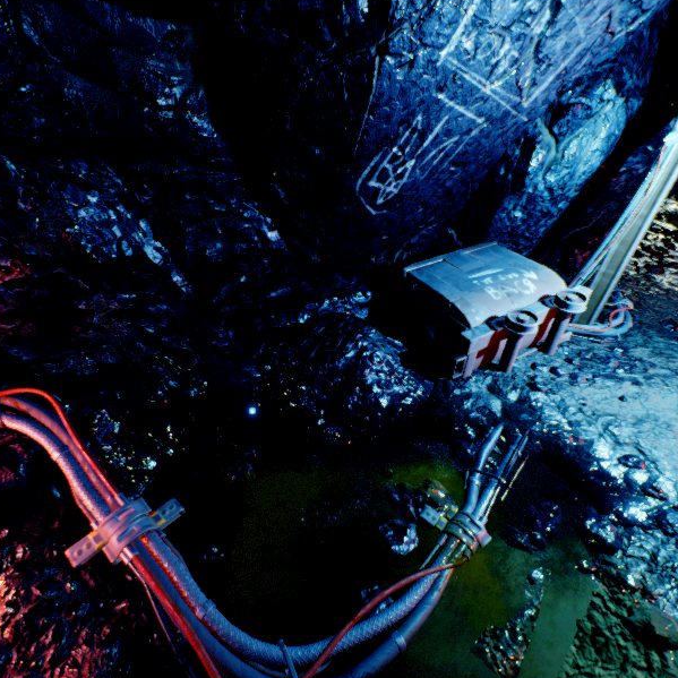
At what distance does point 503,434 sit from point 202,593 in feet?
7.72

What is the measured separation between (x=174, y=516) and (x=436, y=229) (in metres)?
4.13

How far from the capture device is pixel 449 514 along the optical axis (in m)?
2.33

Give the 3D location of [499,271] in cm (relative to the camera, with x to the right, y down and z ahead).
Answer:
(168, -71, 384)

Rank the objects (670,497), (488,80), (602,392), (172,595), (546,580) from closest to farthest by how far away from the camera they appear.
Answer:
(172,595), (546,580), (670,497), (488,80), (602,392)

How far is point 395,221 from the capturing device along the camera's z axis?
13.5 feet

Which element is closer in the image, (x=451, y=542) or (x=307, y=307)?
(x=451, y=542)

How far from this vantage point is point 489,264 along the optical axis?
396 centimetres

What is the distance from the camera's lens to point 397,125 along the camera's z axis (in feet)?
9.80

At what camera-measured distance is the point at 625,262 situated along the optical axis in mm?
3788

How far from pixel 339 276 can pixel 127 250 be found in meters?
2.07

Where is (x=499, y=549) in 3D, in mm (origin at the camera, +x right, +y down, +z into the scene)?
(955, 1253, 2147)

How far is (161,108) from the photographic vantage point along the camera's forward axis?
2.88m

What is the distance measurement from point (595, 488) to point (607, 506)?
0.12m

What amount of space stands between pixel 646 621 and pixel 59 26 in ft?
15.7

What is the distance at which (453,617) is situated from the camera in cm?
183

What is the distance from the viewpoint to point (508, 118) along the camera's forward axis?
3.39m

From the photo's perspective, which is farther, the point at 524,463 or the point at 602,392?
the point at 602,392

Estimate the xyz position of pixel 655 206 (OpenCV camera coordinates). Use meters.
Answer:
(2.99, -1.25, 3.49)

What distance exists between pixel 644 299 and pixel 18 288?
7120mm

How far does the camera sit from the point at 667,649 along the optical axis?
1.70 meters

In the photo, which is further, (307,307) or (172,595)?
(307,307)

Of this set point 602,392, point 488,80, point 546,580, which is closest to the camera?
point 546,580
